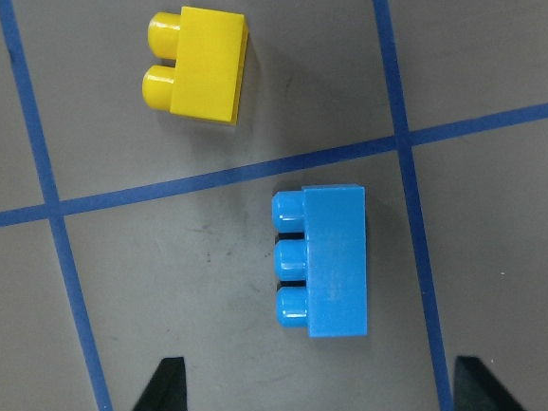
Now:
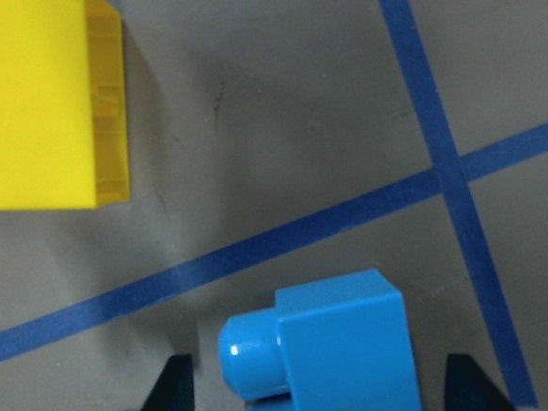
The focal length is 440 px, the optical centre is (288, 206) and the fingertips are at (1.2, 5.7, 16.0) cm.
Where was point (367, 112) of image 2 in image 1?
[364, 100]
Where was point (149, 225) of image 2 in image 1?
[243, 140]
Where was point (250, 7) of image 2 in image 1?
[313, 36]
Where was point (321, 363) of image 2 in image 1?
[321, 216]
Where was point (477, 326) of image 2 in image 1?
[404, 224]
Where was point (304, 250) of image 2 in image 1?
[320, 167]
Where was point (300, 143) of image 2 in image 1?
[327, 111]
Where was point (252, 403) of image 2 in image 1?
[282, 238]
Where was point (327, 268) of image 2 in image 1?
[331, 179]
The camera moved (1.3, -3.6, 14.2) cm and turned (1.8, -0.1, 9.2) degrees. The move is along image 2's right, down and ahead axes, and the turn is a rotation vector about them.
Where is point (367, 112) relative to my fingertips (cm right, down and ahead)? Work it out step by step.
Same point in image 1: (364, 100)
Lens distortion: small
Corrected for the turn = (364, 100) rotated by (-1.8, 0.1, -9.2) degrees = (348, 104)
Parallax in x = 348 - 367 = -19 px
Pixels from centre = 348 - 288 = 60 px
Depth = (focal length × move right - pixels from centre × move ahead) / parallax = (440 × 1.3 - 60 × 14.2) / (-19) = (572 - 852) / (-19) = -280 / (-19) = 14.7 cm
Right of the camera = (x - centre x) × depth / focal length = (367 - 288) × 14.7 / 440 = 2.6 cm
Down from the camera = (y - centre y) × depth / focal length = (112 - 206) × 14.7 / 440 = -3.1 cm
From the fingertips = (right, down, depth) - fingertips = (2.6, -3.1, 14.7) - (1.2, 5.7, 16.0) = (1.4, -8.8, -1.3) cm
Would closing now pinch that exact spot? no
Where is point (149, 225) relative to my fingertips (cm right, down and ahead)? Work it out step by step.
Same point in image 1: (243, 140)
Lens distortion: small
Corrected for the turn = (243, 140) rotated by (-1.8, 0.1, -9.2) degrees = (235, 162)
Parallax in x = 235 - 149 = 86 px
Pixels from centre = 235 - 288 = -53 px
Depth = (focal length × move right - pixels from centre × move ahead) / parallax = (440 × 1.3 - (-53) × 14.2) / 86 = (572 - (-752.6)) / 86 = 1324.6 / 86 = 15.4 cm
Right of the camera = (x - centre x) × depth / focal length = (149 - 288) × 15.4 / 440 = -4.9 cm
Down from the camera = (y - centre y) × depth / focal length = (225 - 206) × 15.4 / 440 = 0.7 cm
From the fingertips = (right, down, depth) - fingertips = (-4.9, 0.7, 15.4) - (1.2, 5.7, 16.0) = (-6.1, -5.0, -0.6) cm
Would closing now pinch that exact spot? no
